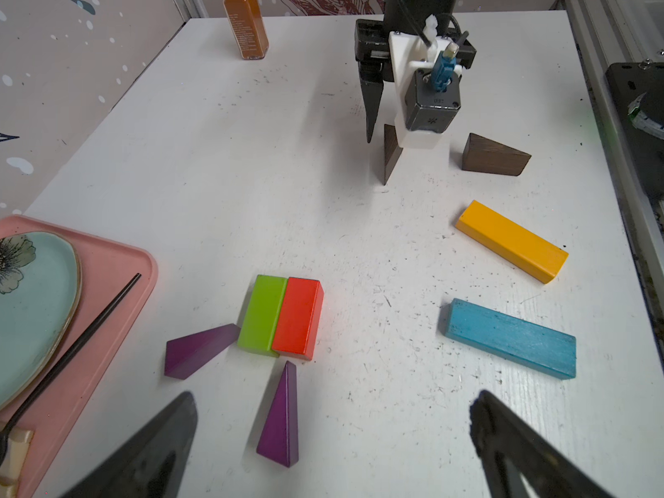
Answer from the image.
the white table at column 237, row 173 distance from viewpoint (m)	0.36
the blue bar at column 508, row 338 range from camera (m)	0.22
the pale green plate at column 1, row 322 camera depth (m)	0.29
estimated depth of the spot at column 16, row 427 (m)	0.25
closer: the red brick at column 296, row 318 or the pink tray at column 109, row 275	red brick
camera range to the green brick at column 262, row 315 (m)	0.24
